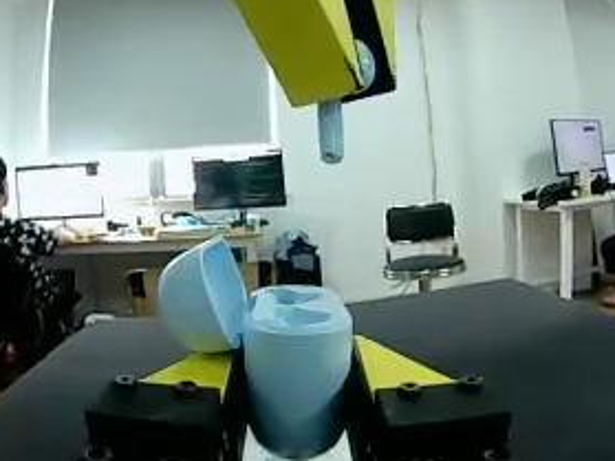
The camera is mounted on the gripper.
What's the depth to the point at (464, 87)? Answer in m. No need to be exact. Digits only. 2.9
What's the depth to the case at (296, 369)? Answer in m. No need to be exact. Digits only. 0.1
What's the depth to the point at (298, 120)? Answer in m. No need to be exact. Digits only. 2.8
What's the depth to the point at (521, 389)? Answer in m. No need to be exact. Digits only. 0.3
What's the depth to the point at (106, 3)? Answer in m. No need to be exact. Digits only. 2.7
What's the depth to the point at (20, 170)? Answer in m. No need to be exact. Digits only. 2.4
Quick one: the point at (342, 45) nearer the lens than the point at (100, 387)? Yes.
Estimate how far the point at (342, 45) lies from the point at (521, 389) in the physical scene. Answer in m. No need to be exact. Digits only. 0.4
